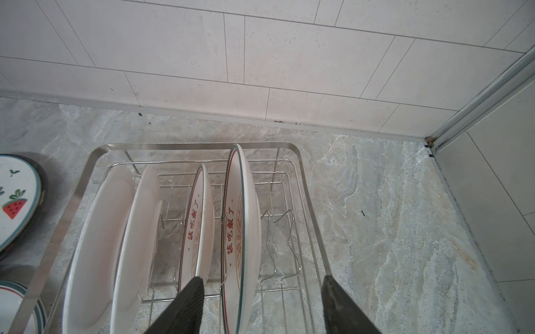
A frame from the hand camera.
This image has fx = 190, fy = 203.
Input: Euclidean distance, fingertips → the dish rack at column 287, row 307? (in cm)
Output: 23.9 cm
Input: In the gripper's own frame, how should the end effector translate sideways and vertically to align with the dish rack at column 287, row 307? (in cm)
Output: right 4.8 cm and down 20.6 cm
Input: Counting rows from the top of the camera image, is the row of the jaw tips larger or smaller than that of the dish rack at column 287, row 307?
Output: smaller
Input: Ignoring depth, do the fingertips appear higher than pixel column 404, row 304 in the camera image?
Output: yes
